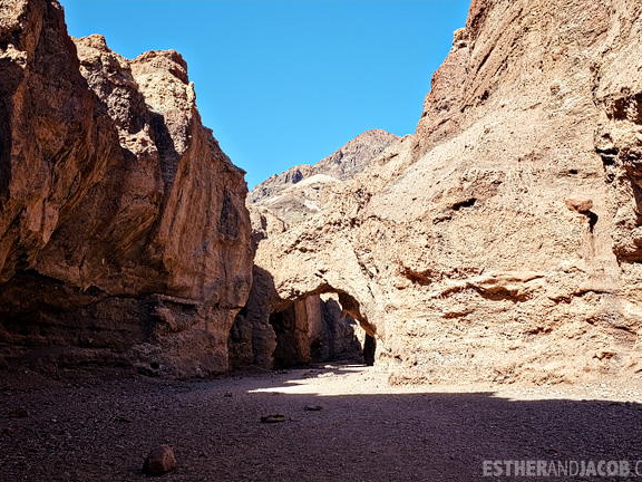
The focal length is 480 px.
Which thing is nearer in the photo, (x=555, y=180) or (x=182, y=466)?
(x=182, y=466)

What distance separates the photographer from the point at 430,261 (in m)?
8.87

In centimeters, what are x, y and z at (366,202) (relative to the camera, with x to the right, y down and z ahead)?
(131, -112, 1401)

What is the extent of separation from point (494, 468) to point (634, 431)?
5.46 ft

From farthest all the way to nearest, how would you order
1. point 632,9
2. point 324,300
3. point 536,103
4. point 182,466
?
point 324,300, point 536,103, point 632,9, point 182,466

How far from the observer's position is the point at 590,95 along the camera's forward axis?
26.8ft

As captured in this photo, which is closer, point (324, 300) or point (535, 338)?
point (535, 338)

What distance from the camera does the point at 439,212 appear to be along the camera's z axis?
8.98m

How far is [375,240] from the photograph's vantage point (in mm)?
10512

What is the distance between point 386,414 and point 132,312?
7493 millimetres

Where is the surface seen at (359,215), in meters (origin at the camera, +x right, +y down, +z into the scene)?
(1.11, -0.72, 13.95)

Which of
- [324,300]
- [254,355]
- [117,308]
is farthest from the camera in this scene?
[324,300]

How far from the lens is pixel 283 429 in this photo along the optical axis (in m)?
4.72

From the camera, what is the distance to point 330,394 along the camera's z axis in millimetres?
7810

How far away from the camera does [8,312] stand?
8.93m

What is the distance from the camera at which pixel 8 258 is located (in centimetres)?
704

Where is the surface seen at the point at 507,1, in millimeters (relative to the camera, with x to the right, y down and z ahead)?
(4030, -5164, 10460)

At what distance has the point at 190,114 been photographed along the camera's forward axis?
1195 cm

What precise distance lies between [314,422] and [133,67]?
1156 centimetres

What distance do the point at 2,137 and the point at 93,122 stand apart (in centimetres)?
239

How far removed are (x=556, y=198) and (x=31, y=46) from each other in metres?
8.28

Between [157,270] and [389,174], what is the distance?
634cm

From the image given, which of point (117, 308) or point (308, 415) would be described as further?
point (117, 308)
